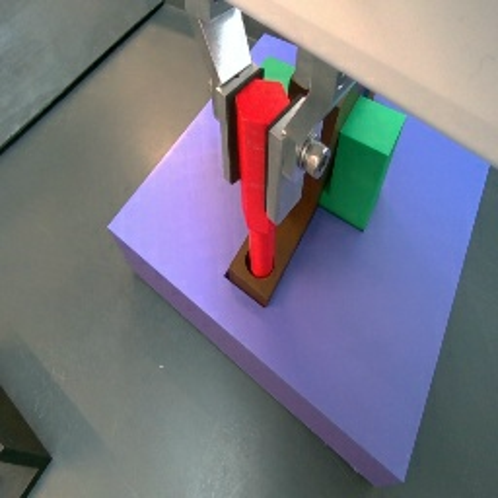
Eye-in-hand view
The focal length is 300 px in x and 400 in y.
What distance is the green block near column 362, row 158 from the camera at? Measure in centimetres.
18 cm
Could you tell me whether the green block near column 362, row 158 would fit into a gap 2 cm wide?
Nope
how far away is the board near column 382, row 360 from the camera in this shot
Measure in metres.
0.18 m
